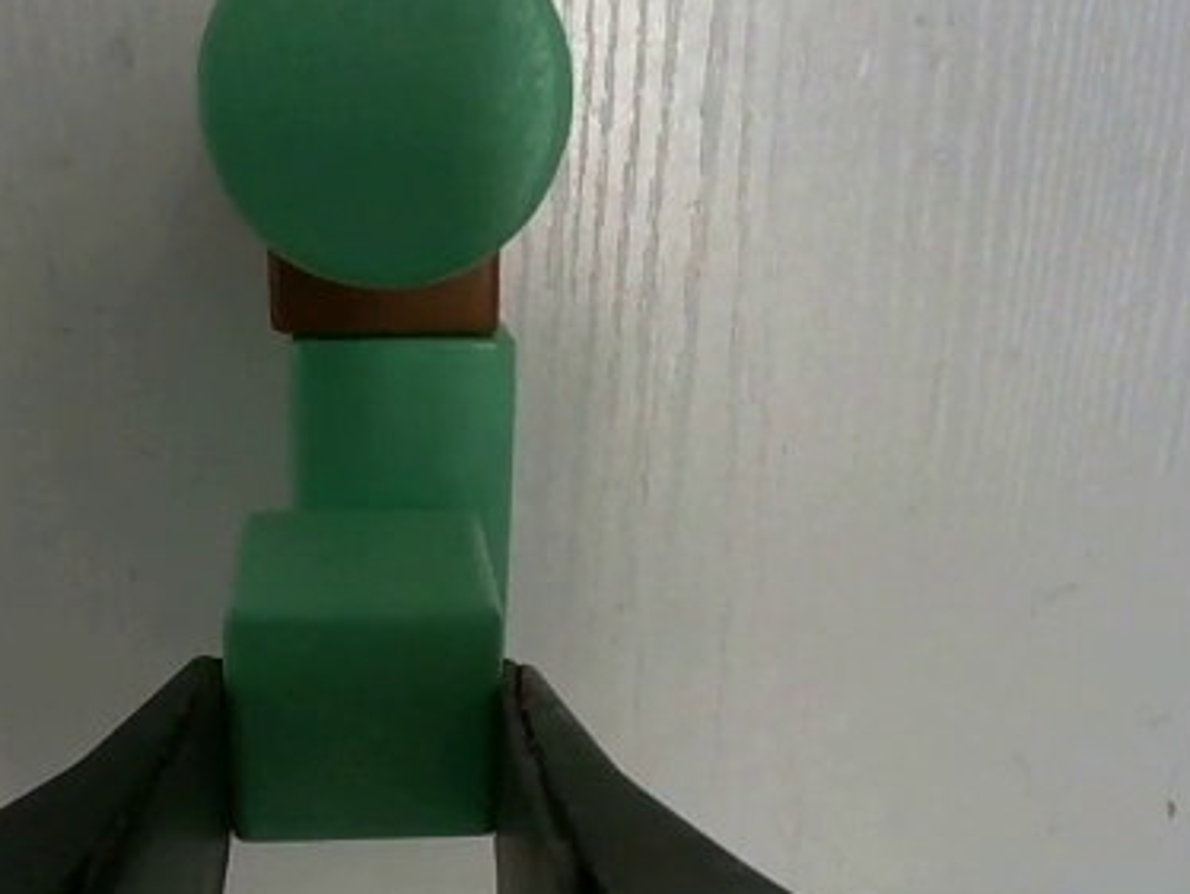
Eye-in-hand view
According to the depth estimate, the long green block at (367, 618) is 13.1 centimeters from the camera.
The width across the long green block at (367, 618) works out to 2.9 centimeters.
